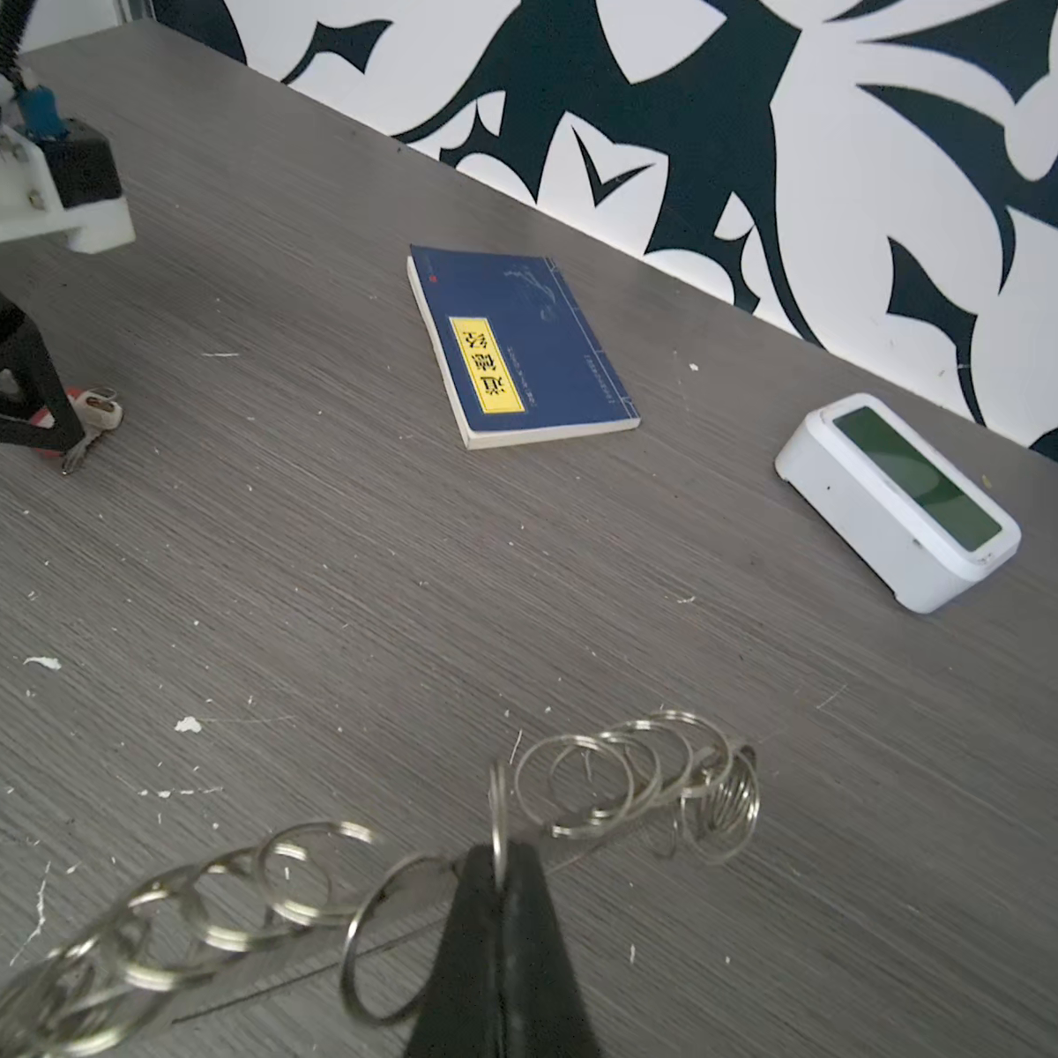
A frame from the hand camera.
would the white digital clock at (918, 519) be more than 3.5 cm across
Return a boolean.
True
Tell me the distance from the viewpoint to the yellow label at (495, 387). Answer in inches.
Approximately 16.1 in.
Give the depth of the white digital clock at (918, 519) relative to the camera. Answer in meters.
I'd estimate 0.354 m.
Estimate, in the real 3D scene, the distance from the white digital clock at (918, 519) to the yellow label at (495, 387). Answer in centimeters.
Close to 27.5 cm.
